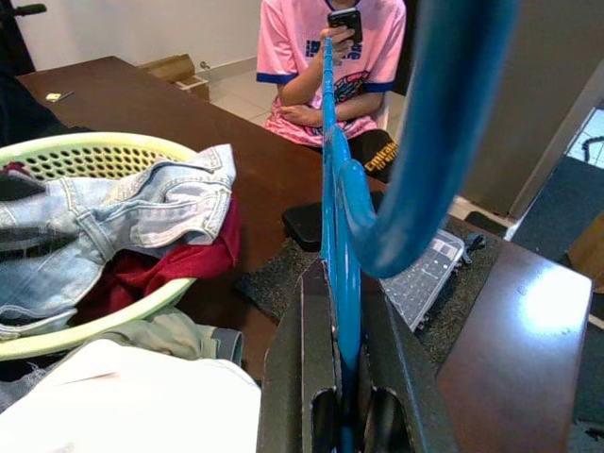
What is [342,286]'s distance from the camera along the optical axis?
0.259 feet

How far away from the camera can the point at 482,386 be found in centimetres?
34.5

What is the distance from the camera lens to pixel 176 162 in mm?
384

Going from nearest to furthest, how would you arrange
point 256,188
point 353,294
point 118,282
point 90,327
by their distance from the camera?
point 353,294
point 90,327
point 118,282
point 256,188

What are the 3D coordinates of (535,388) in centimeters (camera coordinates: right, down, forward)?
(21.2, 15.1, 35.0)

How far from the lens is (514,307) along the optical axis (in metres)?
0.415

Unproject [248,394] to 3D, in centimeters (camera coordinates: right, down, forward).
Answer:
(-2.9, 9.3, 20.7)

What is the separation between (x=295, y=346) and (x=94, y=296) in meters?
0.342

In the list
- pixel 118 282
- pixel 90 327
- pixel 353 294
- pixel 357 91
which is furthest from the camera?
pixel 357 91

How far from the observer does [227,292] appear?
410 millimetres

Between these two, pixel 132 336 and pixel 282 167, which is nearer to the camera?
pixel 132 336

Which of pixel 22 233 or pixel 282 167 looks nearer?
pixel 22 233

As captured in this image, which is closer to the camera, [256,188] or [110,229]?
[110,229]

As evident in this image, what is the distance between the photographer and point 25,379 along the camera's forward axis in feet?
0.810

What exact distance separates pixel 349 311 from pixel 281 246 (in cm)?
38.5

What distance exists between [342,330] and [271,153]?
0.569 m

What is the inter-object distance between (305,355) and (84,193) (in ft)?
1.192

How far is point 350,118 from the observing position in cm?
105.0

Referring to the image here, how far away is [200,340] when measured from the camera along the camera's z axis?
0.995 feet

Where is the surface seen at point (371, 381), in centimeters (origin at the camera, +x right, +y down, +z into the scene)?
(1.2, 2.7, 6.5)

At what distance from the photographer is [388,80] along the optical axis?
1041 mm

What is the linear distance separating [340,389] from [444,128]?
4.6cm

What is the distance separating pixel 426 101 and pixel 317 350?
0.046 metres
